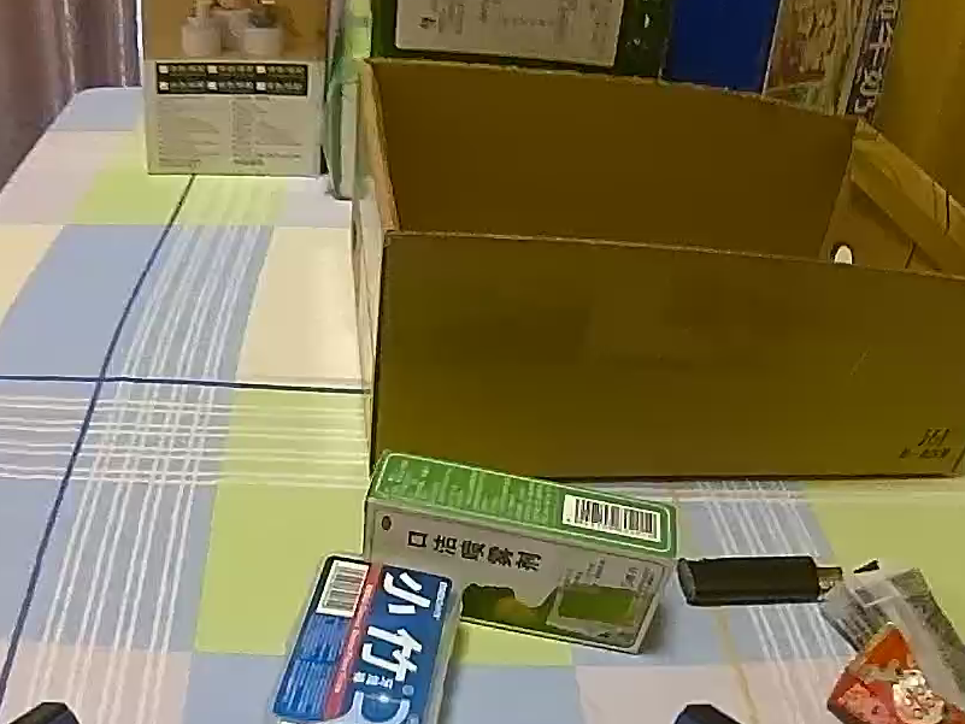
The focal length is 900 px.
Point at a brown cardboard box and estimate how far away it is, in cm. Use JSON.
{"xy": [599, 281], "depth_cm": 34.0}
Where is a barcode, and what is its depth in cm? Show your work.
Pixel: (593, 514)
Edge pixels: (563, 508), (660, 527)
Span in the image = sqrt((660 - 563)**2 + (527 - 508)**2) = 99 px
Physical span ~ 3.7 cm
Distance = focal length * physical span / span in the image = 900 * 3.7 / 99 = 33.6 cm
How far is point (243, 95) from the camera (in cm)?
59.1
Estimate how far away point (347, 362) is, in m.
0.477
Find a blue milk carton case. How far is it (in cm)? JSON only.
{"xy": [780, 13], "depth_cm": 53.2}
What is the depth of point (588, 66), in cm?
55.2
